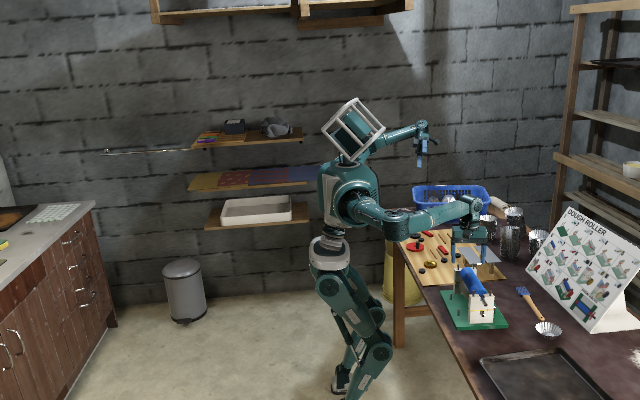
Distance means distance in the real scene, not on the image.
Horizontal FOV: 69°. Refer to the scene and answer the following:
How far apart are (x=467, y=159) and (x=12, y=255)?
2713 millimetres

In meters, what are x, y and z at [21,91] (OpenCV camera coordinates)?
(-1.832, -0.666, 2.874)

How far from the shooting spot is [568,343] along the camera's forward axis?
4.771ft

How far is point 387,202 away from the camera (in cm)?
329.1

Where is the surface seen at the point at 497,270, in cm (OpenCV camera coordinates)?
(71.4, 28.3, 188.3)

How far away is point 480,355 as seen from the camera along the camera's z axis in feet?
4.678

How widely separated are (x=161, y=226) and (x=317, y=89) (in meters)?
1.419

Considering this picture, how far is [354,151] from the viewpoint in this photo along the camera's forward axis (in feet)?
6.160

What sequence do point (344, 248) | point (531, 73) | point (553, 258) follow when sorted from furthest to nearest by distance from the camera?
point (531, 73)
point (344, 248)
point (553, 258)

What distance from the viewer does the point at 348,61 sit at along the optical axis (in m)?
2.948

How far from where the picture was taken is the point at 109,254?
3274 mm

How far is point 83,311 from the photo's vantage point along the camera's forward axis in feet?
8.855

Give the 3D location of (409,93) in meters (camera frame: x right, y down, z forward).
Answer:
(0.581, -0.692, 3.041)

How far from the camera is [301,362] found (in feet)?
8.932

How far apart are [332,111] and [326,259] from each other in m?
1.355

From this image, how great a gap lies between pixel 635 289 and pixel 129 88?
3.246 metres

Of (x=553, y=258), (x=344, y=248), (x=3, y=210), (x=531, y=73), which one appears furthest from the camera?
(x=531, y=73)

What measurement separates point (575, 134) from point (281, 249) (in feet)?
7.097

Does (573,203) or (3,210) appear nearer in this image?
(3,210)

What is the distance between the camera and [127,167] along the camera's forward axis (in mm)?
3079

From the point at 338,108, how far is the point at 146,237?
1.591m

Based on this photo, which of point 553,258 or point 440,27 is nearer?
point 553,258

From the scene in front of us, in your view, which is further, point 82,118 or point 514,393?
point 82,118
